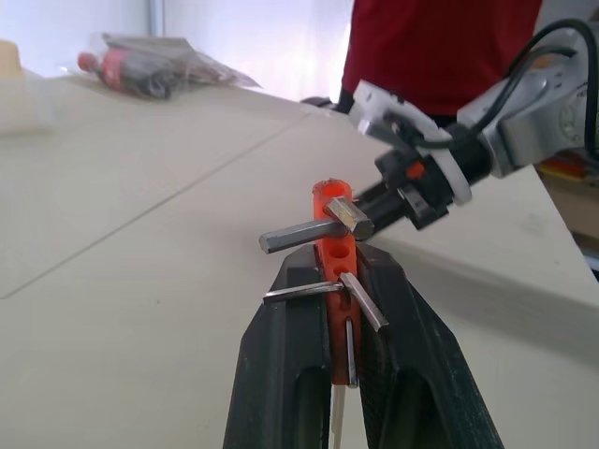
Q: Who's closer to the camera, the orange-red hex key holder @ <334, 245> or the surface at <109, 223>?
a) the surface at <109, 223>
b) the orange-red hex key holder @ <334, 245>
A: b
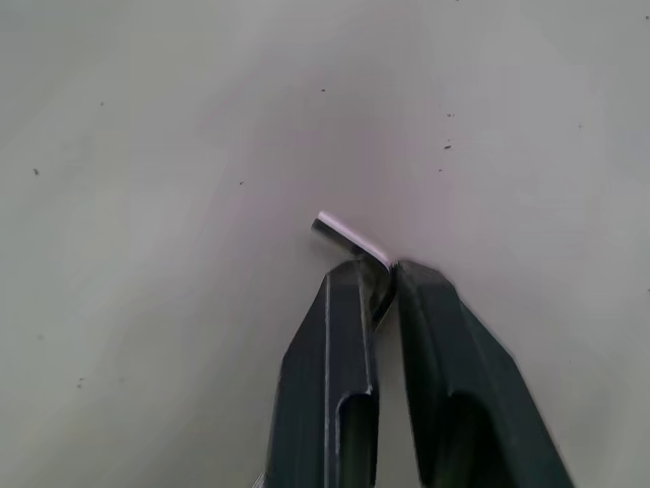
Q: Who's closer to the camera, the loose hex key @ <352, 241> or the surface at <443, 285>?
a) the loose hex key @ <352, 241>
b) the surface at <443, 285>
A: b
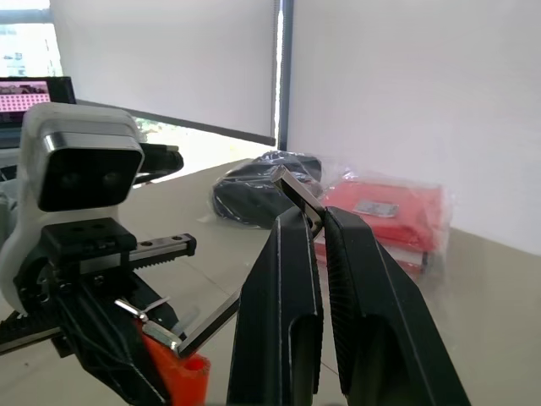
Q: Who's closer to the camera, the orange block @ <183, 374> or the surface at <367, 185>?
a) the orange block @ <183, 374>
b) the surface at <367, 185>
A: a
